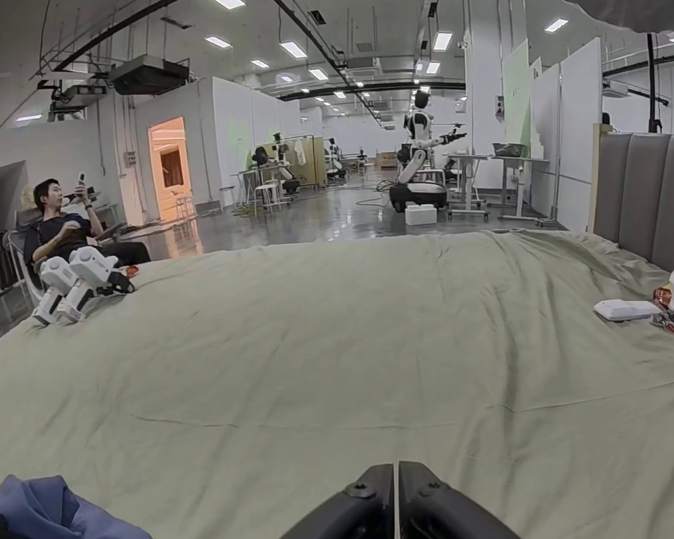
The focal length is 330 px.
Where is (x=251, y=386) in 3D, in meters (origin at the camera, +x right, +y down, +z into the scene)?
(-0.110, 0.141, 0.388)

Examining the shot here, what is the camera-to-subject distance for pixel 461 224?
3.334 meters

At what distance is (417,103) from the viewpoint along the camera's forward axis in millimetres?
3749

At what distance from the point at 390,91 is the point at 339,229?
4457mm

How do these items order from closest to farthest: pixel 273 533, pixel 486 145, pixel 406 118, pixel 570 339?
1. pixel 273 533
2. pixel 570 339
3. pixel 406 118
4. pixel 486 145

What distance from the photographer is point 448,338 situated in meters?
0.430

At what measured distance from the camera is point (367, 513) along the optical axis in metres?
0.066

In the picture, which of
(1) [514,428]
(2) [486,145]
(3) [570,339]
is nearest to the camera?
(1) [514,428]

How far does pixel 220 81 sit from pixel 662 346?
7968mm

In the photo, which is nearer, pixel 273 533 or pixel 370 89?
pixel 273 533

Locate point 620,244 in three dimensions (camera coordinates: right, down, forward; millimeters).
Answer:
(794, -108, 708)

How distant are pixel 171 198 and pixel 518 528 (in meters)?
8.166

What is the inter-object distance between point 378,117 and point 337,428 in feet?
23.457

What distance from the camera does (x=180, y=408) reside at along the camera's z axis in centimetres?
36.3

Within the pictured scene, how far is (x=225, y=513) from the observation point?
221 mm

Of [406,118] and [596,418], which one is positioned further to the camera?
[406,118]

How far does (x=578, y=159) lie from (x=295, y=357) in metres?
2.979

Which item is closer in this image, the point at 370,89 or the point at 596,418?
the point at 596,418

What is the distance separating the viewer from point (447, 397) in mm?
321

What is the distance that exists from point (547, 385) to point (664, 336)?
0.876ft

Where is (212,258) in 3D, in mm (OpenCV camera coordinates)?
(-406, -44, 1046)

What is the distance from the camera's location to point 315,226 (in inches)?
161.60

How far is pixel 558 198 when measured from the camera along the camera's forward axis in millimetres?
2834
